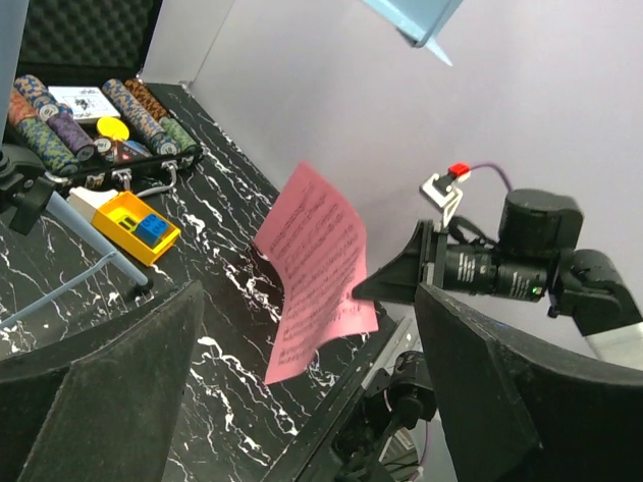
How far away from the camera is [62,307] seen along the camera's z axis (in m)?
0.447

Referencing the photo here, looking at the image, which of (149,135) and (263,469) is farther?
(149,135)

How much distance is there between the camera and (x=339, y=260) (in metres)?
0.531

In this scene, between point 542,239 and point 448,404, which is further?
point 542,239

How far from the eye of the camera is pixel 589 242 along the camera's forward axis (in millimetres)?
657

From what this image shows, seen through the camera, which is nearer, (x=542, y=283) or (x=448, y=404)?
(x=448, y=404)

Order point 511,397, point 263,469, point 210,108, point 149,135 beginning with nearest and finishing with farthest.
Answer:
point 511,397 → point 263,469 → point 149,135 → point 210,108

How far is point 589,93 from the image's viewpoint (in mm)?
603

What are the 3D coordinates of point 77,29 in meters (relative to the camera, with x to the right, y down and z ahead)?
(-0.390, -0.339, 0.626)

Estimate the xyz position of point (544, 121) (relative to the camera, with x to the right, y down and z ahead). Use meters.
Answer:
(0.357, -0.190, 0.640)

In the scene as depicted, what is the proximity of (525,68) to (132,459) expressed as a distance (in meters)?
0.730

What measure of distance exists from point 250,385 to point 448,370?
0.467 m

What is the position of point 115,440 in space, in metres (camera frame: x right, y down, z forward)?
(-0.044, 0.043, 0.084)

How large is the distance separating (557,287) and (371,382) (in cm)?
35.6

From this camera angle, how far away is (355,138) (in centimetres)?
79.9

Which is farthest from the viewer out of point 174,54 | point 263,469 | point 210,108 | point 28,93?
point 210,108

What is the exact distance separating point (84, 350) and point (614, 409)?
0.093 meters

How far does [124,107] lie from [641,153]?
0.827 m

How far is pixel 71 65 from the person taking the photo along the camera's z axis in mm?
658

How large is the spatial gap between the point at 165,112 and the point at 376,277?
52.4cm

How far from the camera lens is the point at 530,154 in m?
0.663

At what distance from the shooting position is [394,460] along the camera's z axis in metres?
0.609

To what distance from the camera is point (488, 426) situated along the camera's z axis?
0.090 metres
